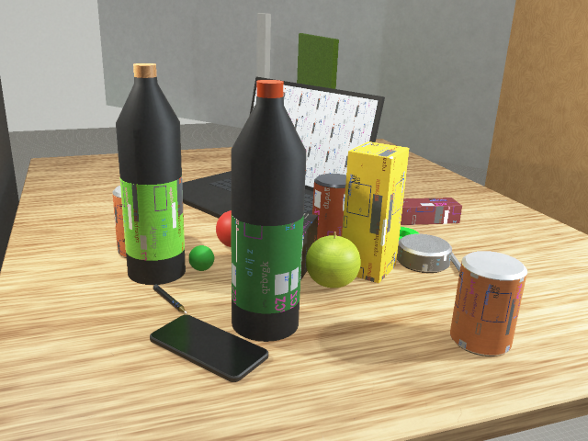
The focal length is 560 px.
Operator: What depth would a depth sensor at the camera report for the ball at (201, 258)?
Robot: Approximately 84.9 centimeters.
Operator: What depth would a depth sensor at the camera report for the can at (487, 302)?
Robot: Approximately 66.2 centimeters.
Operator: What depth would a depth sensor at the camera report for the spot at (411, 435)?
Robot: Approximately 55.9 centimeters.
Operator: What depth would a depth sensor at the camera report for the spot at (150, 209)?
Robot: Approximately 78.0 centimeters.
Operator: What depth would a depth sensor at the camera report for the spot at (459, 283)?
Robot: Approximately 69.0 centimeters.
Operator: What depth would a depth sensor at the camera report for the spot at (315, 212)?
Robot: Approximately 98.0 centimeters.
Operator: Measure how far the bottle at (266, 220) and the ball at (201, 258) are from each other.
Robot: Approximately 24.3 centimeters.
